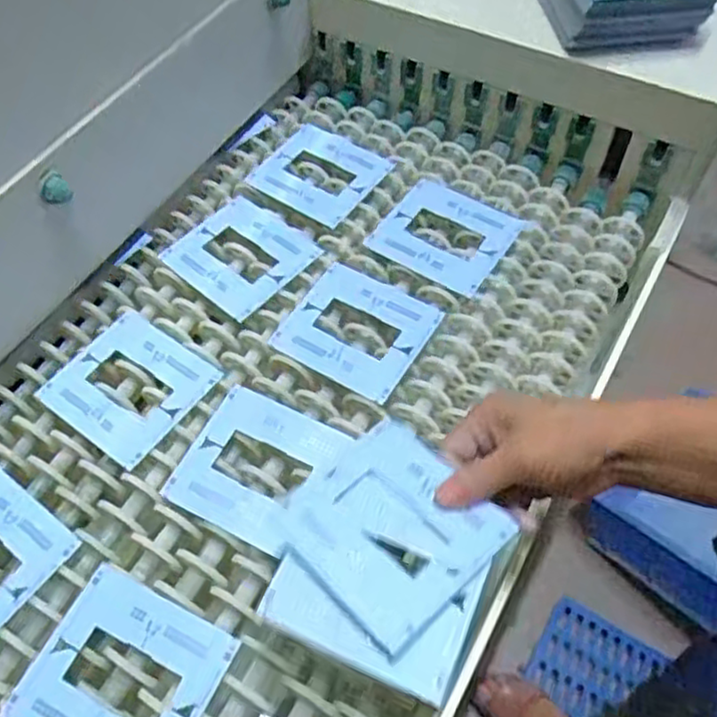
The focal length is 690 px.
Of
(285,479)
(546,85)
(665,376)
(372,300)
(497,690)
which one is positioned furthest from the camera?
(665,376)

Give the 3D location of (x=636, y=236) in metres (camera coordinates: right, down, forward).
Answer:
(0.257, -0.112, 0.645)

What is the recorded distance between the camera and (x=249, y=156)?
2.258ft

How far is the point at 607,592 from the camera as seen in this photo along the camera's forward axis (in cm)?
137.4

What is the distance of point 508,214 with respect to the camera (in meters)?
0.637

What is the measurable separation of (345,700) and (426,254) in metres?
0.358

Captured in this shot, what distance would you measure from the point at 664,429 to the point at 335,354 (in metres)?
0.247

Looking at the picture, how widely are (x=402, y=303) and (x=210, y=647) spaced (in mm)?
297

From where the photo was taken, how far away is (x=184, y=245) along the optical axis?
24.16 inches

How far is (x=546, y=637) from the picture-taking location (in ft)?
4.441

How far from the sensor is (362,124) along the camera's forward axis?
0.718 meters

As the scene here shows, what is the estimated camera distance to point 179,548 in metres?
0.470

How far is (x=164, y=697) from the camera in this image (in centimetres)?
41.8

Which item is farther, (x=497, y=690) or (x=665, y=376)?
(x=665, y=376)

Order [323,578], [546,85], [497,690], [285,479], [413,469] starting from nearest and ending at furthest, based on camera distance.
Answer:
1. [323,578]
2. [413,469]
3. [285,479]
4. [546,85]
5. [497,690]

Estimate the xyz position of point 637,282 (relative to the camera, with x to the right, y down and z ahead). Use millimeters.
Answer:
(251, -68, 630)

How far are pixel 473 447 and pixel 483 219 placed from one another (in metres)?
0.279

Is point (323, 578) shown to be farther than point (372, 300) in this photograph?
No

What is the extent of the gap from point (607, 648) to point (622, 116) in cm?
106.3

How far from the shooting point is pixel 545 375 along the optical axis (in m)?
0.553

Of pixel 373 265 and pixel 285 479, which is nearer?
pixel 285 479

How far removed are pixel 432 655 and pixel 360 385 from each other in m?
0.216

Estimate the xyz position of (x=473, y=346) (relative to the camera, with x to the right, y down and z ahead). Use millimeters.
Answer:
(94, -10, 572)
